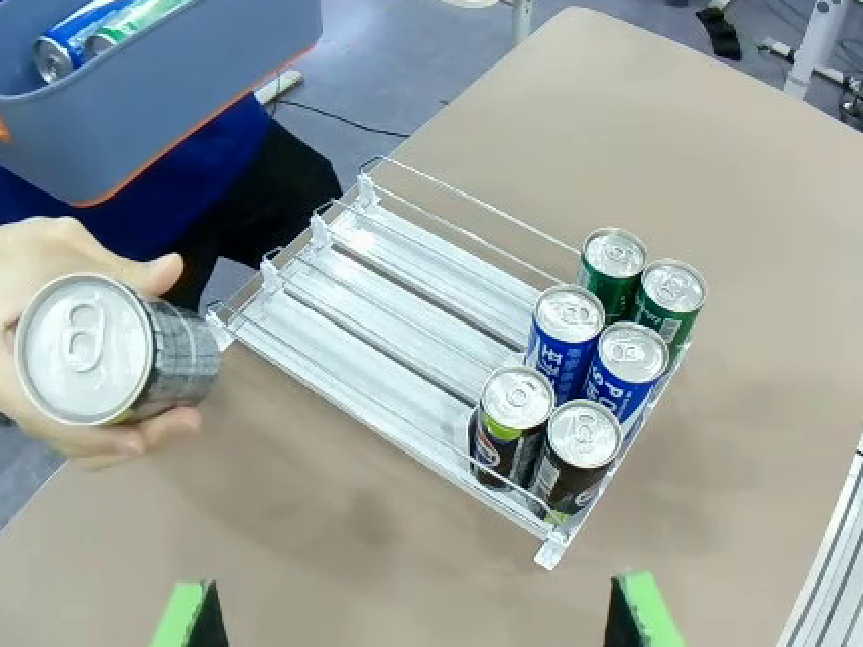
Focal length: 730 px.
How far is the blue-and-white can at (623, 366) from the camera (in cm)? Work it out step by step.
Physical span ~ 6.4 cm
Endpoints: (600, 404), (648, 329)
Span in the image = sqrt((648 - 600)**2 + (404 - 329)**2) = 89 px
Depth = focal length * physical span / span in the image = 730 * 6.4 / 89 = 52.5 cm
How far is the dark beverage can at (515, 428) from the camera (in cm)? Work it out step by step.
Physical span ~ 5.1 cm
Endpoints: (475, 415), (544, 438)
Span in the image = sqrt((544 - 475)**2 + (438 - 415)**2) = 73 px
Depth = focal length * physical span / span in the image = 730 * 5.1 / 73 = 51.0 cm
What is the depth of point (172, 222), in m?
0.78
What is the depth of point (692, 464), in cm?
60.0
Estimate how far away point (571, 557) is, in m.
0.56
